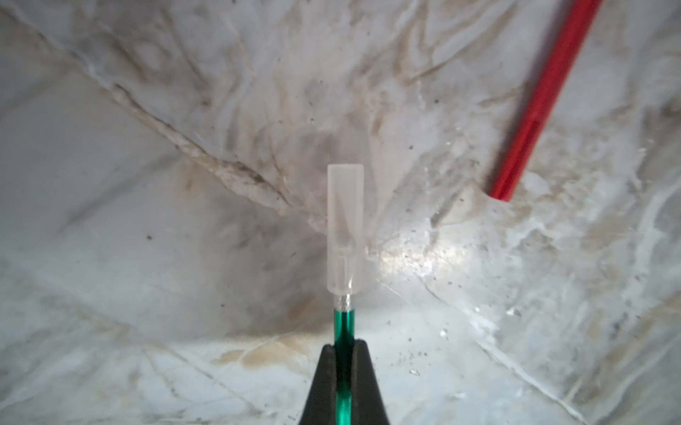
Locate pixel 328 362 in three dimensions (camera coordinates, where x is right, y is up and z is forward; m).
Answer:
(-0.003, -0.045, 0.081)

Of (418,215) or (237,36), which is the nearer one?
(237,36)

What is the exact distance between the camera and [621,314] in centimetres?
11.9

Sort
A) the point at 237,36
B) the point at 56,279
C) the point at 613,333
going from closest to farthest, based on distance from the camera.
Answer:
the point at 237,36 → the point at 56,279 → the point at 613,333

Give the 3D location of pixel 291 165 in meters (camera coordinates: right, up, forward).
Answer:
(-0.017, 0.019, 0.090)

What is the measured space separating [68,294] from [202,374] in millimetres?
64

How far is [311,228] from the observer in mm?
98

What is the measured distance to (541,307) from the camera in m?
0.115

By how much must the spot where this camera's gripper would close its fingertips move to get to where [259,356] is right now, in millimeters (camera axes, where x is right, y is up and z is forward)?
(-37, -10, 19)

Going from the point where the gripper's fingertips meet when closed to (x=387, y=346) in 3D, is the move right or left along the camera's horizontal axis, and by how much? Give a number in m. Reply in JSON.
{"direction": "right", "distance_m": 0.025}

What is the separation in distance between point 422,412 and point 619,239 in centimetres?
12.3

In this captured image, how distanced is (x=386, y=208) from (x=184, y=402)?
134 mm

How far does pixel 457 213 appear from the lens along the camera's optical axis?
9.9 cm

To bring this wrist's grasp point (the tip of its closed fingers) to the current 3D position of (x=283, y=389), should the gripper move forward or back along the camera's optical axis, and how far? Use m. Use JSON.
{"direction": "forward", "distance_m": 0.026}

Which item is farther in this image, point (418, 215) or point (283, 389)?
point (283, 389)

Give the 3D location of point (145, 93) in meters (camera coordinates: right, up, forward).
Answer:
(-0.064, 0.040, 0.081)

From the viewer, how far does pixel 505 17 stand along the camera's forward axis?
8.0cm

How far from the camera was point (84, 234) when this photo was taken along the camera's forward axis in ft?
0.306

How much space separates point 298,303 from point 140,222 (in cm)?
7.0

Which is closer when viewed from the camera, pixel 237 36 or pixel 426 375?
pixel 237 36

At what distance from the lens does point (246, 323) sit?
10.9 cm

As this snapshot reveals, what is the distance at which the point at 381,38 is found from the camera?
80mm

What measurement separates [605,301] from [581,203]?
54 millimetres

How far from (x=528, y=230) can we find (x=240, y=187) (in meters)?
0.121

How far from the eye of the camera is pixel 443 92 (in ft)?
0.282

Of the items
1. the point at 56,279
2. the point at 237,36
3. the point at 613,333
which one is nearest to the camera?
the point at 237,36

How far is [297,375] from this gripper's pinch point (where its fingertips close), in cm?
3.8
